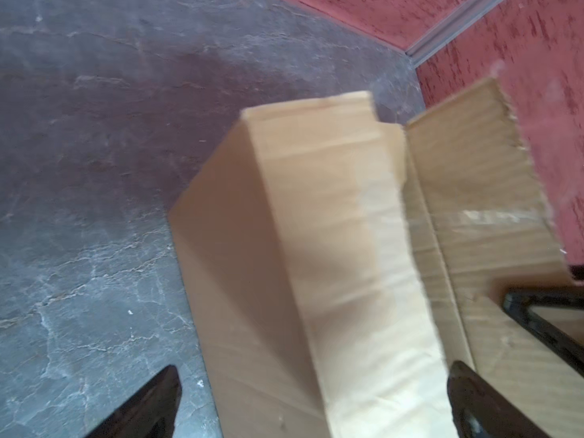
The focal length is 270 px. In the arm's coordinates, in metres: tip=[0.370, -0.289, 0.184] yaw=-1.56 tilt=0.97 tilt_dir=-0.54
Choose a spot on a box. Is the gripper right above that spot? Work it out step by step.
Box: at (310, 294)
Going straight down, the gripper lands at: (184, 345)
Offset right in the picture ≈ 0.006 m
Offset up in the picture ≈ 0.028 m
Picture right, in the arm's axes = (cos(yaw), sin(yaw)) = (cos(-1.56), sin(-1.56)) = (0.011, -1.000)
Picture up, in the arm's axes = (-sin(yaw), cos(yaw)) = (1.000, 0.011)
Move = offset right · picture right + offset up · picture up = 0.006 · (0.011, -1.000) + 0.028 · (1.000, 0.011) = (0.028, -0.006) m
Target = tip + move = (0.370, -0.289) + (0.028, -0.006) = (0.398, -0.295) m
Length of the move = √(0.028² + (-0.006)²) = 0.029 m
Lined up (within 0.02 m)? 0.029 ≥ 0.02, so no
